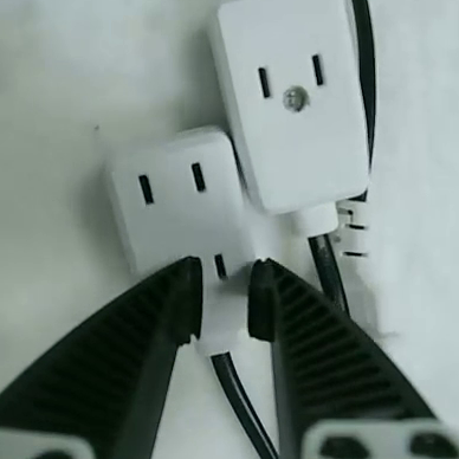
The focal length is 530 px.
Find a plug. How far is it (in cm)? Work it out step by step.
Location: (176, 194)
Edges: (129, 261), (246, 232)
Apparent size = √((246 - 129)² + (261 - 232)²) = 121 px
Actual size ≈ 3.0 cm
Depth = focal length × actual size / apparent size = 530 × 3.0 / 121 = 13.1 cm
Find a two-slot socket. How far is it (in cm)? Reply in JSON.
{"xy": [196, 173], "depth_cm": 13.0}
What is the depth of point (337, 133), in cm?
12.8
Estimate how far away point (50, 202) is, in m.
0.146
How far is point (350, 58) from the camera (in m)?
0.126
